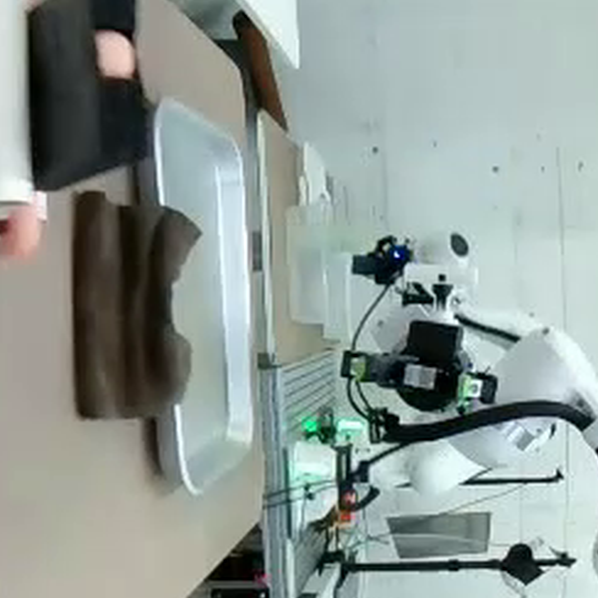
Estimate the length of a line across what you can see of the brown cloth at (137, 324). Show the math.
Actual span ≈ 16.6 cm
Edge pixels: (137, 207), (137, 417)
Span in the image = 417 − 207 = 210 px
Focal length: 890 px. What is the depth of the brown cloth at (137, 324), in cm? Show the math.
Distance = focal length × actual span / span in the image = 890 × 16.6 / 210 = 70.4 cm
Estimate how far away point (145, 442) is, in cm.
75.7
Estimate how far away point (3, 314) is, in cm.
52.9
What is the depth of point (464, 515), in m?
2.831
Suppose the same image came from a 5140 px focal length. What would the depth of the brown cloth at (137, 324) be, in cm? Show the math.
Distance = focal length × actual span / span in the image = 5140 × 16.6 / 210 = 406.3 cm
